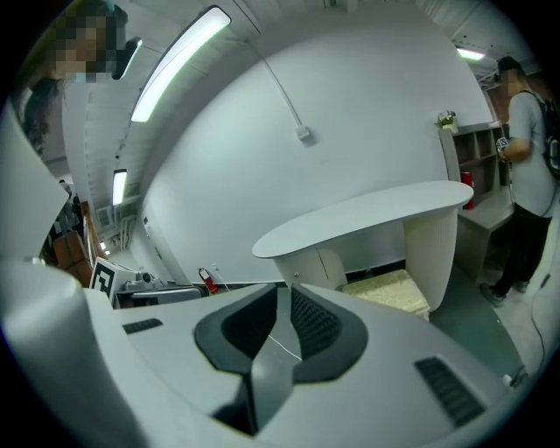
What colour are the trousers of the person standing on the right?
Black

Pick the farther one: the table @ <368, 219> or the spot at <187, 114>.
The spot at <187, 114>.

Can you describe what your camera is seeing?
A fisheye view past my gripper shows an indoor room with a curved white-topped table against a plain wall, shelves and a standing person on the right, and another person at the upper left.

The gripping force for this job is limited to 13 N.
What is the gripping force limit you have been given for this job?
13 N

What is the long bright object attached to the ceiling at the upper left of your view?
It is a ceiling light.

